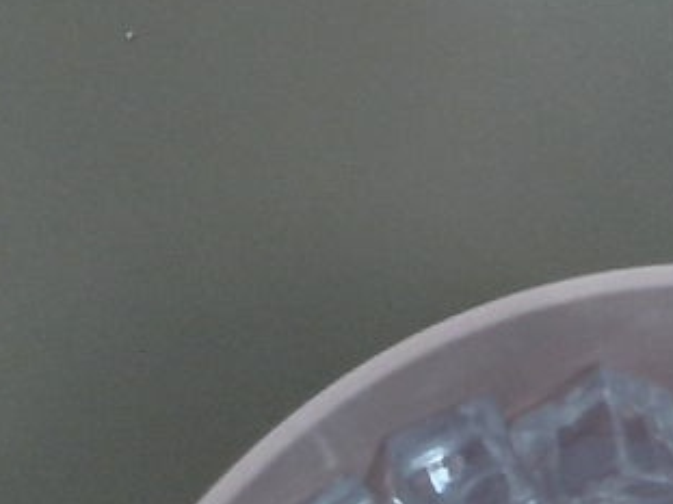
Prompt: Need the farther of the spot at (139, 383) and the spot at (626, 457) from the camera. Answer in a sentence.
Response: In terms of distance to the camera, between the spot at (139, 383) and the spot at (626, 457) the larger belongs to the spot at (139, 383).

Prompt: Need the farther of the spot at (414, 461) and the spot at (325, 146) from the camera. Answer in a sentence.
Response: In terms of distance to the camera, between the spot at (414, 461) and the spot at (325, 146) the larger belongs to the spot at (325, 146).

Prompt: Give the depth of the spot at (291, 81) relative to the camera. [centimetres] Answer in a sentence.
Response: From the lens, the spot at (291, 81) is about 28.8 cm away.

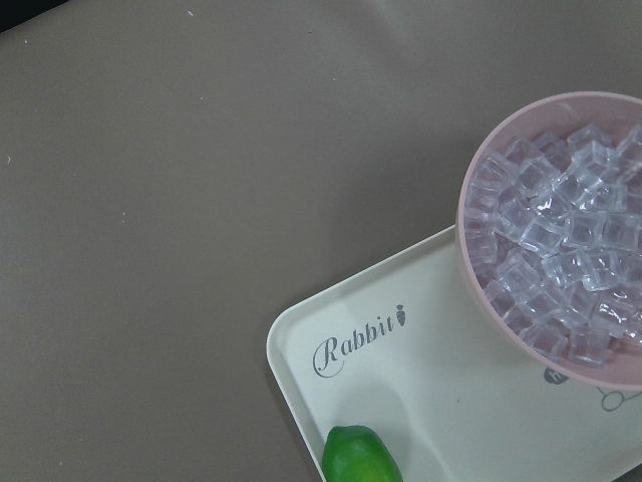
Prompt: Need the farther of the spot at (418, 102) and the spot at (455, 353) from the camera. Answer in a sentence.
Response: In terms of distance to the camera, between the spot at (418, 102) and the spot at (455, 353) the larger belongs to the spot at (418, 102).

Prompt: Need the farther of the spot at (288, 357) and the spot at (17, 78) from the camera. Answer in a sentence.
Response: In terms of distance to the camera, between the spot at (288, 357) and the spot at (17, 78) the larger belongs to the spot at (17, 78).

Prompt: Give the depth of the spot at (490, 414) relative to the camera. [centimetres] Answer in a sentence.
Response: From the lens, the spot at (490, 414) is about 36.2 cm away.

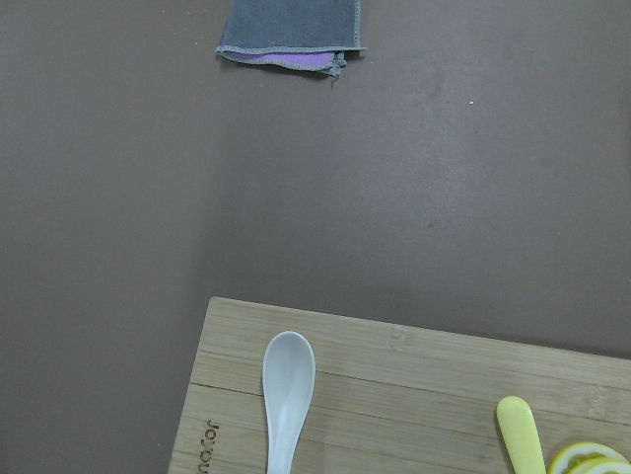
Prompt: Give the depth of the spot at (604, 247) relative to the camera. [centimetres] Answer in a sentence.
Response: From the lens, the spot at (604, 247) is about 35.3 cm away.

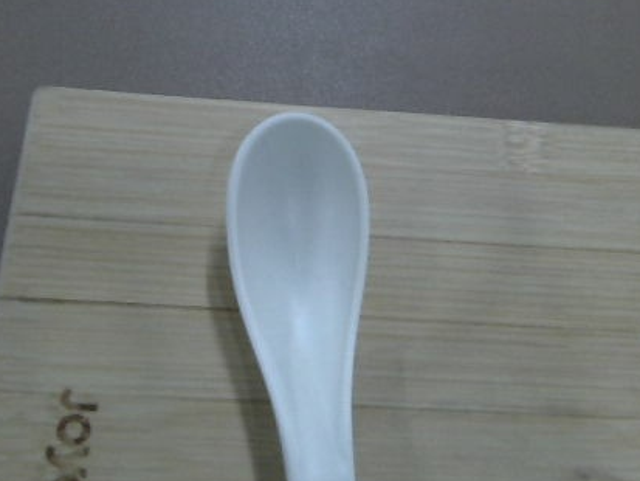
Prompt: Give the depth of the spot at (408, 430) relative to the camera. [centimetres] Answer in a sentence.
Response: From the lens, the spot at (408, 430) is about 17.8 cm away.

